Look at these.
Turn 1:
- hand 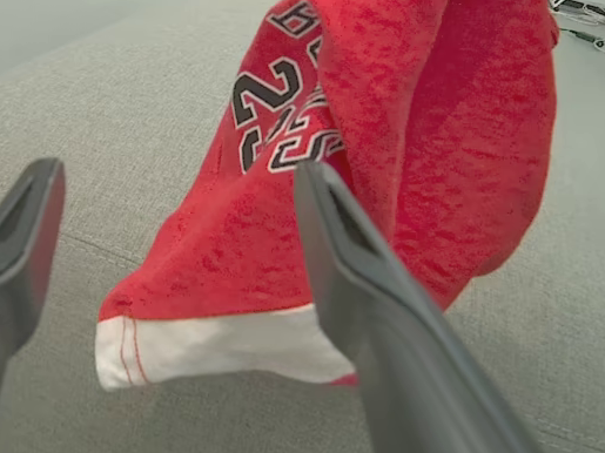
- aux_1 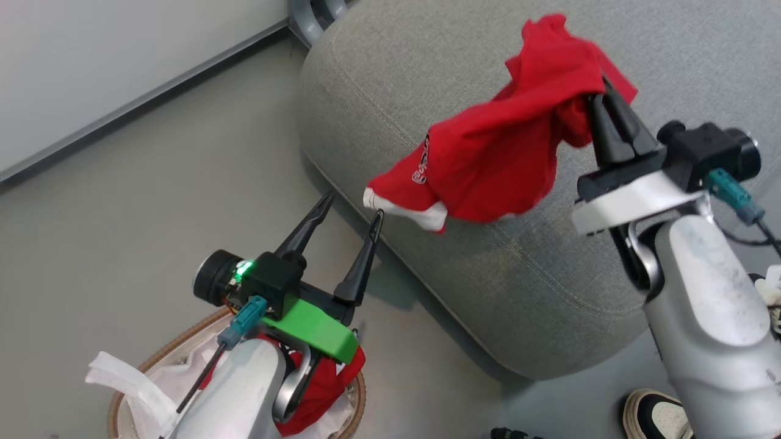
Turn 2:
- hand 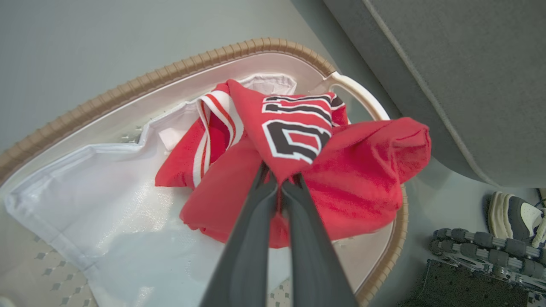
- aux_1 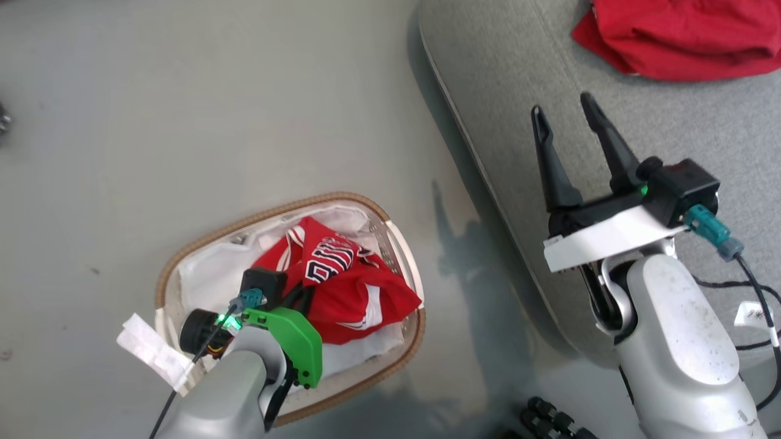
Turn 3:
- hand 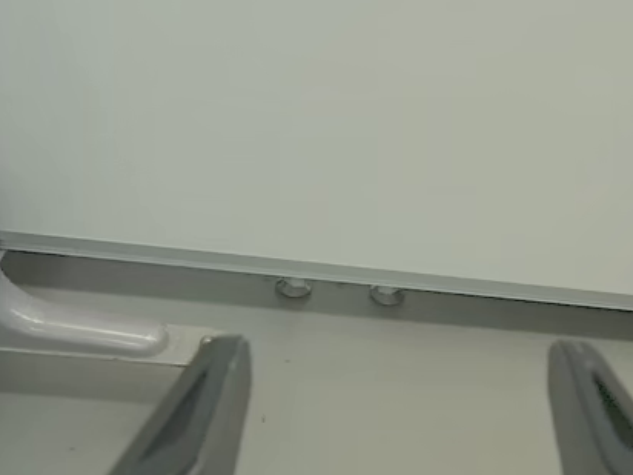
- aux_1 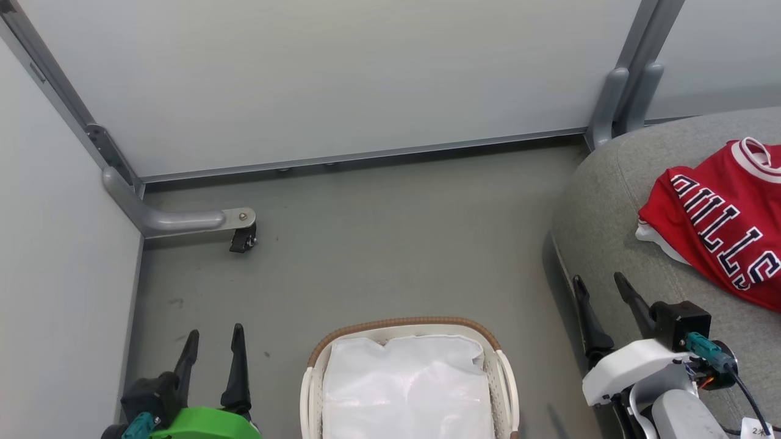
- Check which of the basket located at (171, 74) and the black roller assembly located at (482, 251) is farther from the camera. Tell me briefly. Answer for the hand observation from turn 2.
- That's the black roller assembly.
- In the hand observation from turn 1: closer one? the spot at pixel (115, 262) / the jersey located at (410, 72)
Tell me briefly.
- That would be the jersey located at (410, 72).
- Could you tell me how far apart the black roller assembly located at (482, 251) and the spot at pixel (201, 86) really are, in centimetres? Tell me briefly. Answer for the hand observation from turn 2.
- I'd say 36.3 centimetres.
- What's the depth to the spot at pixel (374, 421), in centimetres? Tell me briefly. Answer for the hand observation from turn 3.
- Its depth is about 67.0 centimetres.
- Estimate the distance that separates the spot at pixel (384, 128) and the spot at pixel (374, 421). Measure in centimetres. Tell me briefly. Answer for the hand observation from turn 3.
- Best guess: 26.0 centimetres.
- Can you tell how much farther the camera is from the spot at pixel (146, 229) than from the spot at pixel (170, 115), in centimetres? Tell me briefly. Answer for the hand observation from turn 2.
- About 3.2 centimetres further away.
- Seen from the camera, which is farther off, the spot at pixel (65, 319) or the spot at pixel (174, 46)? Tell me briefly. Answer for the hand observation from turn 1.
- It would be the spot at pixel (174, 46).
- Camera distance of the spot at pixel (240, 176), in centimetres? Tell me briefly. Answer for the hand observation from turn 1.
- Roughly 16.9 centimetres.
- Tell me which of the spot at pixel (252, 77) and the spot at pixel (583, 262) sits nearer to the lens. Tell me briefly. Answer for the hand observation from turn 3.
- The spot at pixel (252, 77), by the look of it.
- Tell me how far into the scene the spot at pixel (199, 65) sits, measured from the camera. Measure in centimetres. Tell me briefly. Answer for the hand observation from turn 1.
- About 48.1 centimetres.
